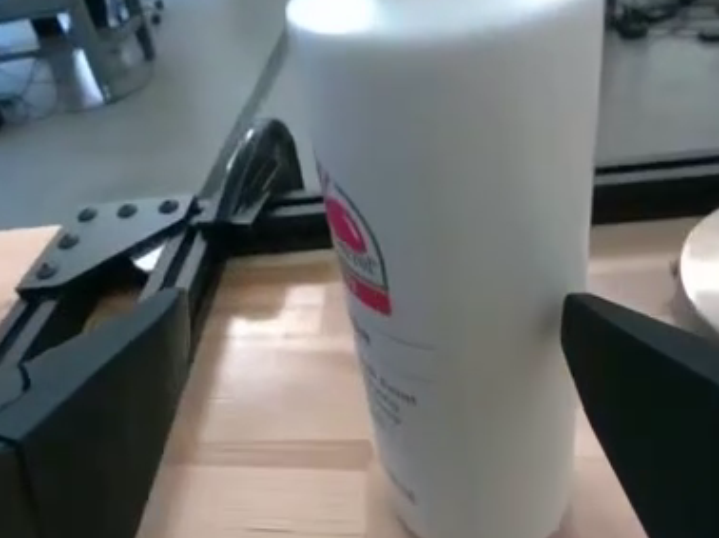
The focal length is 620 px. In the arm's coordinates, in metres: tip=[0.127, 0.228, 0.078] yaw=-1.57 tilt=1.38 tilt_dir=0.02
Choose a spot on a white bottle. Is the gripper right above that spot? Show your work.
White bottle: pixel (459, 185)
Where the gripper would land: (378, 316)
Offset right in the image ≈ 0.012 m
Offset up in the image ≈ -0.006 m, after correcting for the viewing angle (in raw pixels, the point is above the landing spot)
Image right, in the arm's axes = (cos(yaw), sin(yaw)) = (cos(-1.57), sin(-1.57)) = (0.001, -1.000)
Image up, in the arm's axes = (-sin(yaw), cos(yaw)) = (1.000, 0.001)
Move = offset right · image right + offset up · image up = 0.012 · (0.001, -1.000) + (-0.006) · (1.000, 0.001) = (-0.006, -0.012) m
New position = tip + move = (0.127, 0.228) + (-0.006, -0.012) = (0.121, 0.216) m
Length of the move = √((-0.006)² + (-0.012)²) = 0.013 m
Lined up (within 0.02 m)? 0.013 < 0.02, so yes
